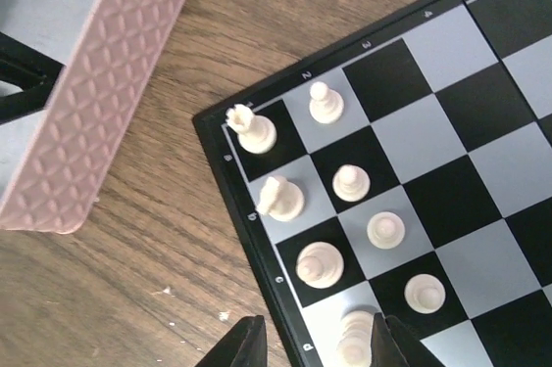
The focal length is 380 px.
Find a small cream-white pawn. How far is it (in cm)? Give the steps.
Location: (256, 130)
Edge pixels: (238, 140), (262, 116)
Size in the image = √((262 − 238)² + (140 − 116)²) = 34 px
Real size ≈ 1.6 cm
Depth = focal length × real size / size in the image = 380 × 1.6 / 34 = 17.9 cm
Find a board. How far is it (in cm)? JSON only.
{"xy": [482, 122], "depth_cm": 16.7}
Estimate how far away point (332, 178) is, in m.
0.175
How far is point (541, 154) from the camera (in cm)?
16.1
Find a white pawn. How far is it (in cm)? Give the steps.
Location: (326, 104)
Edge pixels: (310, 102), (343, 103)
Size in the image = √((343 − 310)² + (103 − 102)²) = 33 px
Real size ≈ 1.5 cm
Depth = focal length × real size / size in the image = 380 × 1.5 / 33 = 17.3 cm
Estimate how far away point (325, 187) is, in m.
0.175
